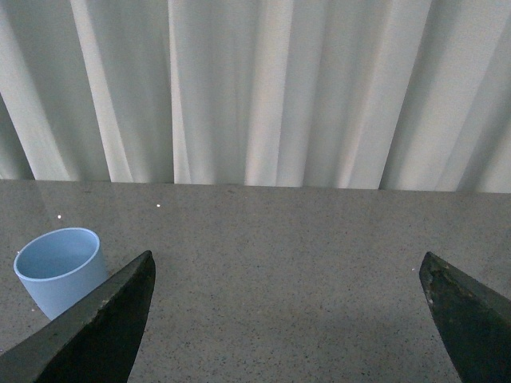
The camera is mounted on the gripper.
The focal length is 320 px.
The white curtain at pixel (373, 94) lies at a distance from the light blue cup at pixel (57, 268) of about 21.5 inches.
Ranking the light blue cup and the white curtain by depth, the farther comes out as the white curtain.
